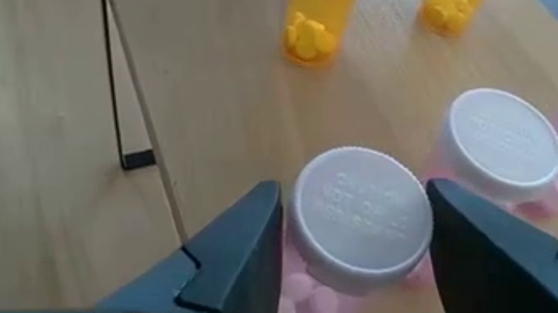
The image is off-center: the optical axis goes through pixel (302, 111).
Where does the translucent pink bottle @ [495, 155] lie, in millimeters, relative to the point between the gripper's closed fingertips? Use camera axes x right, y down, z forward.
27, -9, -1

